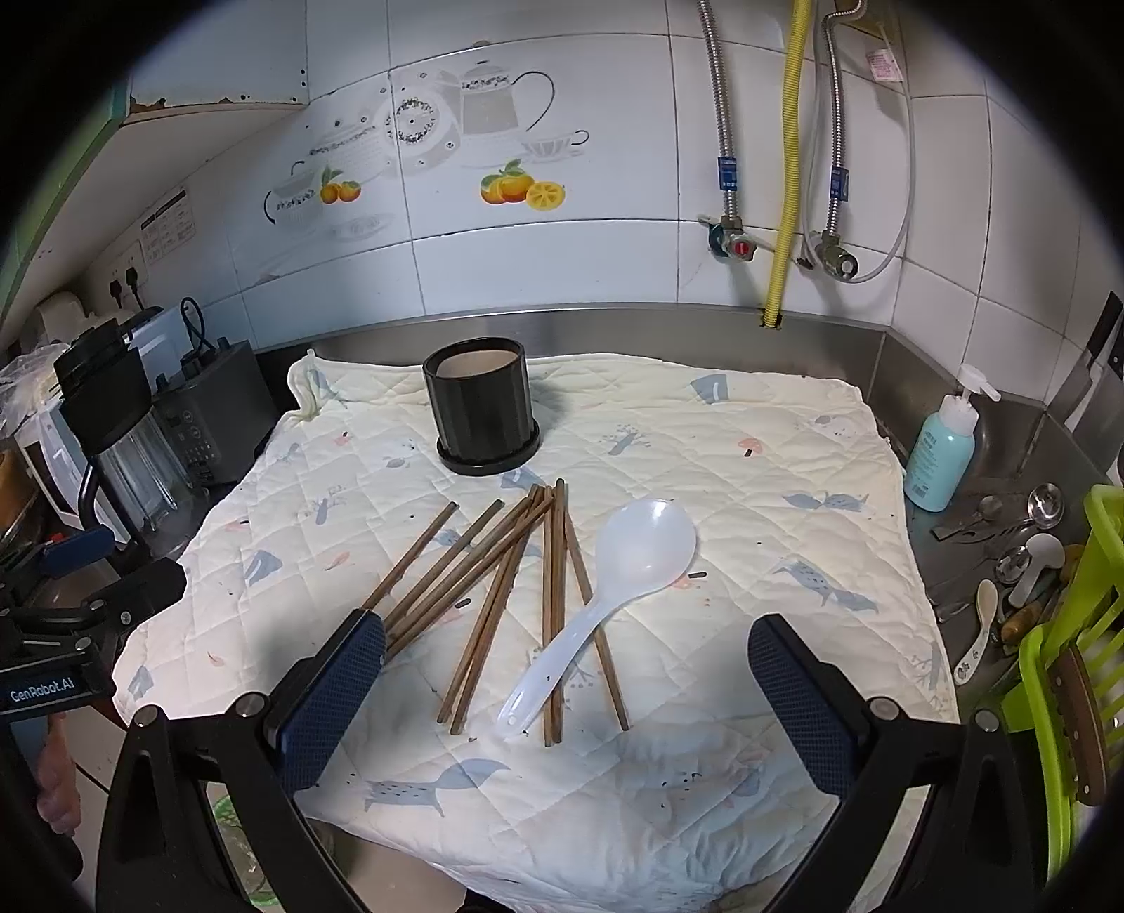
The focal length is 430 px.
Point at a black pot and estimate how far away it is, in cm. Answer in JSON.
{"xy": [478, 388], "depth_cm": 37.8}
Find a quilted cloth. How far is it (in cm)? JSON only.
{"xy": [693, 806], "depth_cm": 18.4}
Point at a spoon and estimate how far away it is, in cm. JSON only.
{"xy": [645, 546], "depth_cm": 34.5}
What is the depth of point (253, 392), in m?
0.497
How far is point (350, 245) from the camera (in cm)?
46.5
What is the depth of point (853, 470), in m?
0.372
